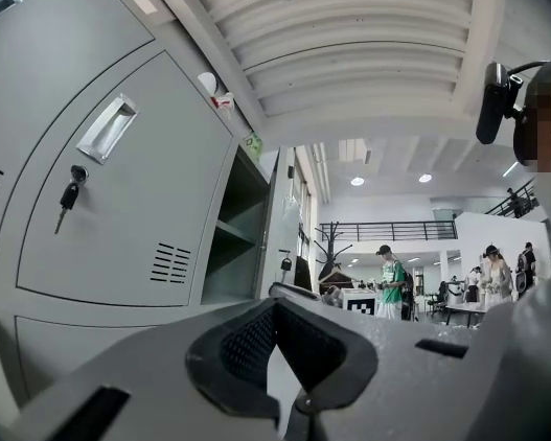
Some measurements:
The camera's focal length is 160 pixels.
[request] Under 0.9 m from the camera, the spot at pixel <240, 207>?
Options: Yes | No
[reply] Yes
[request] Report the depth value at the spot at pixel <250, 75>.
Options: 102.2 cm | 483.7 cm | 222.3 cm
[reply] 102.2 cm
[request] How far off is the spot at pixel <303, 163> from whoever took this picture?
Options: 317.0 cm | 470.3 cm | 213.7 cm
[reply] 470.3 cm
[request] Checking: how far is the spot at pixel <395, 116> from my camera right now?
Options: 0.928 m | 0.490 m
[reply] 0.928 m
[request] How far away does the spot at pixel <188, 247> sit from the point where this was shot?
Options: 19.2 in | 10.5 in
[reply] 10.5 in
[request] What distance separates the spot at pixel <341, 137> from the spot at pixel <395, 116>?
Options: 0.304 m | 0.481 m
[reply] 0.481 m
